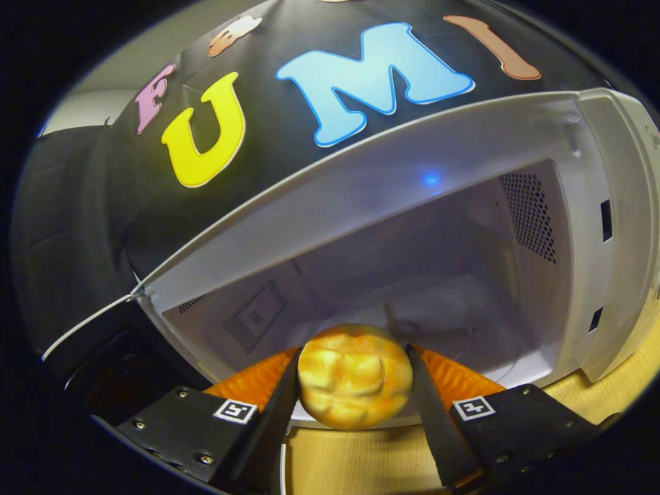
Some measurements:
Using depth, how far is the spot at x=183, y=233 from the spot at x=427, y=92?
Answer:
~27.2 inches
Is it the spot at x=427, y=92 or the golden bread roll @ x=355, y=377 that's farther from the camera?
Answer:
The spot at x=427, y=92
Say how far the spot at x=256, y=141 is from the golden bread roll @ x=355, y=377.
Answer:
~20.6 inches
Tell me how far it is between the spot at x=247, y=102 and the spot at x=338, y=85.
Answer:
~8.7 inches
Give me the range from the camera to the spot at x=247, y=102.
Answer:
~17.0 inches
